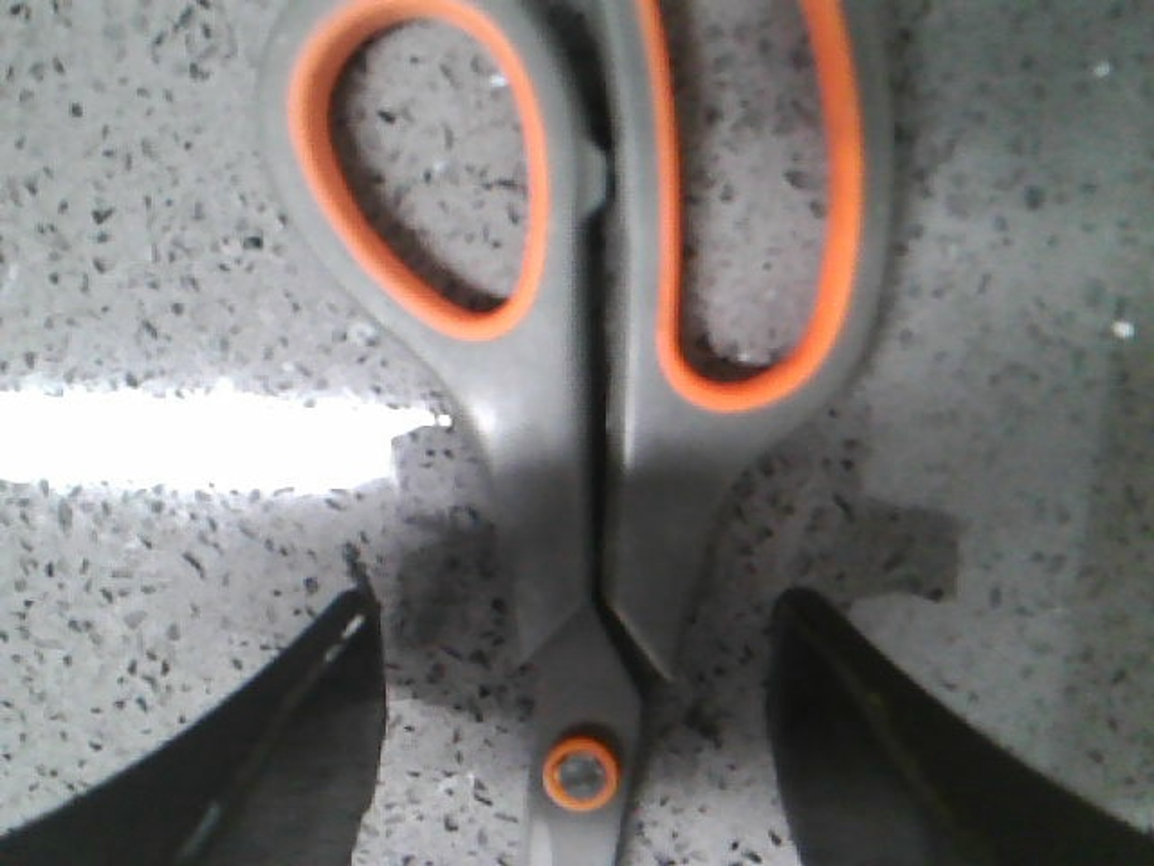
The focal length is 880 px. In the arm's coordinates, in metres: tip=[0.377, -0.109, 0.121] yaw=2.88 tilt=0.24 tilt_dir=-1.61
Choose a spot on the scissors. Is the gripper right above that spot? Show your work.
Scissors: at (615, 468)
Spot straight below the gripper: (590, 637)
Offset right in the image ≈ 0.004 m
Offset up in the image ≈ 0.024 m
Image right, in the arm's axes = (cos(yaw), sin(yaw)) = (cos(2.88), sin(2.88)) = (-0.966, 0.259)
Image up, in the arm's axes = (-sin(yaw), cos(yaw)) = (-0.259, -0.966)
Move = offset right × image right + offset up × image up = 0.004 × (-0.966, 0.259) + 0.024 × (-0.259, -0.966) = (-0.010, -0.022) m
Goal = tip + move = (0.377, -0.109) + (-0.010, -0.022) = (0.367, -0.131) m
Length of the move = √((-0.010)² + (-0.022)²) = 0.024 m
Lined up (within 0.02 m)? 0.024 ≥ 0.02, so no
